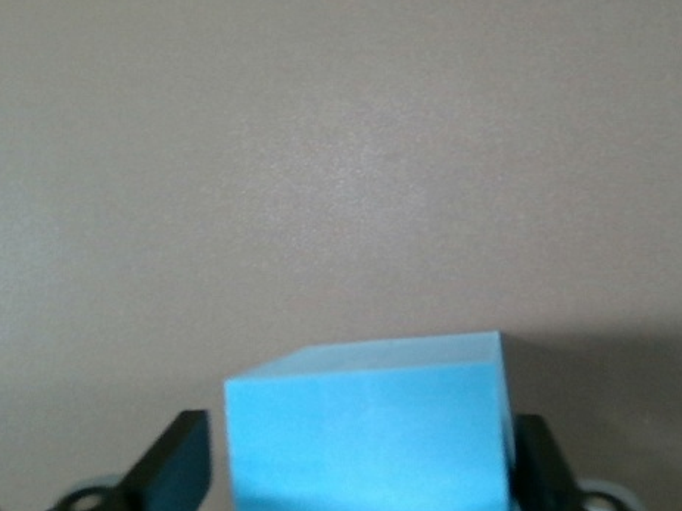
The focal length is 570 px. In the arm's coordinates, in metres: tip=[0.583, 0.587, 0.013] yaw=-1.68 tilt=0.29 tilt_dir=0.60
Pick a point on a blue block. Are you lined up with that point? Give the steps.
Blue block: at (364, 449)
Going straight down, the gripper lands at: (366, 430)
Gap right in the picture ≈ 0.011 m
Gap up in the picture ≈ 0.007 m, after correcting for the viewing angle (in raw pixels, the point is below the landing spot)
Picture right, in the arm's axes = (cos(yaw), sin(yaw)) = (cos(-1.68), sin(-1.68)) = (-0.109, -0.994)
Picture up, in the arm's axes = (-sin(yaw), cos(yaw)) = (0.994, -0.109)
Move = gap right · picture right + gap up · picture up = 0.011 · (-0.109, -0.994) + 0.007 · (0.994, -0.109) = (0.006, -0.012) m
Target = tip + move = (0.583, 0.587) + (0.006, -0.012) = (0.589, 0.575) m
Length of the move = √(0.006² + (-0.012)²) = 0.013 m
Lined up (within 0.02 m)? 0.013 < 0.02, so yes
